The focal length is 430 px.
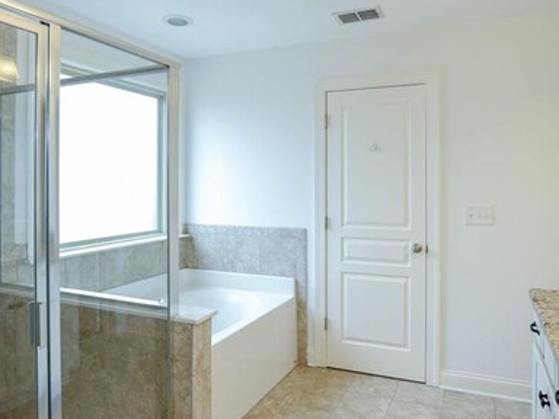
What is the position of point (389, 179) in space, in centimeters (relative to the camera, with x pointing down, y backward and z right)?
(-21, -296, 77)

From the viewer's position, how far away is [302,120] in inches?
126

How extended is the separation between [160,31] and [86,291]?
1842mm

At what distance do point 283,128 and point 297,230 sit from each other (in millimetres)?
789

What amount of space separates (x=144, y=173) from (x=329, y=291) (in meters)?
1.61

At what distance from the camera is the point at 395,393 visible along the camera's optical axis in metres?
2.86

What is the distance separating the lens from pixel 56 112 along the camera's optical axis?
1.70 meters

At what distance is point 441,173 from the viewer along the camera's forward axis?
2827 mm

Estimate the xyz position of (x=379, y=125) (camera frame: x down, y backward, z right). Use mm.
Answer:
(-594, -2963, 707)

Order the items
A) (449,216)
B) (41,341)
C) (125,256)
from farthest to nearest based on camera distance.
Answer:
(449,216) → (125,256) → (41,341)

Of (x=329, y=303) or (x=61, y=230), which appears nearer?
(x=61, y=230)

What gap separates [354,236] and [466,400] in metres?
1.23

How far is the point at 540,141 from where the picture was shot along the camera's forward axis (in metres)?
2.58

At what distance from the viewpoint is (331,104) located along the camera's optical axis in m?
3.09

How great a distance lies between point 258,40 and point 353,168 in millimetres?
1173

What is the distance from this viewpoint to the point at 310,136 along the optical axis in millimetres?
3183

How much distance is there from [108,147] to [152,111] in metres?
0.43

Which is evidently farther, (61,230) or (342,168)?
(342,168)

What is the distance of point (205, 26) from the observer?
2832mm

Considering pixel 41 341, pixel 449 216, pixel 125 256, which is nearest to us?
pixel 41 341

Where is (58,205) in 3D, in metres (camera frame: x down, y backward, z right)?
(-0.02, -1.76, -0.88)

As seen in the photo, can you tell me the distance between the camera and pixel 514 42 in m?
2.60
